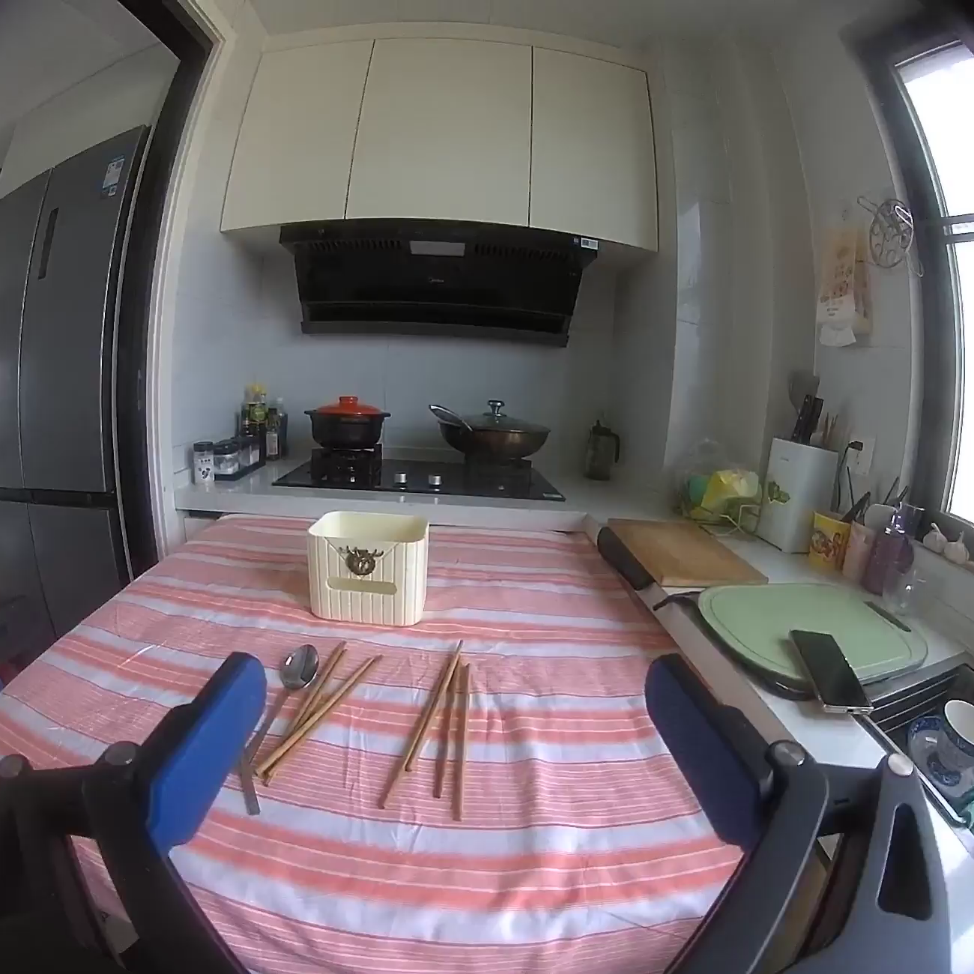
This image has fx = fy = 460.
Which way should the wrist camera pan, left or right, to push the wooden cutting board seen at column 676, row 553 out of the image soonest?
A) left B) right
A
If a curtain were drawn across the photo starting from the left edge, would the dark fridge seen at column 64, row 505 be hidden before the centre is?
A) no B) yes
B
